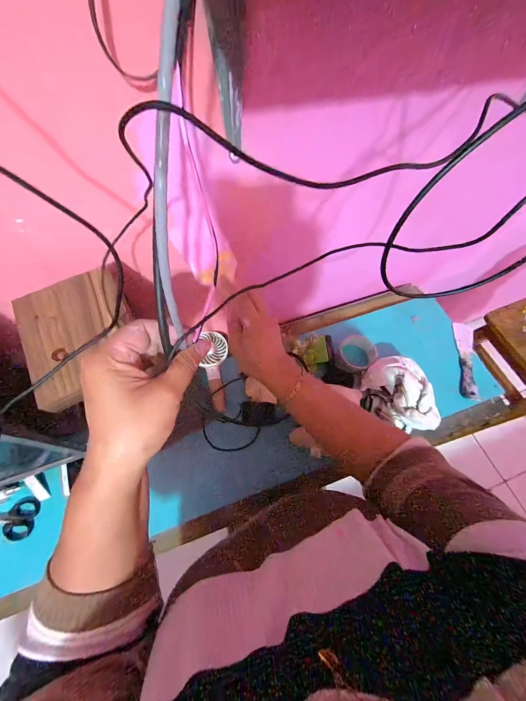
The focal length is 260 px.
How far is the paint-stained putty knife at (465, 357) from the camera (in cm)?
64.4
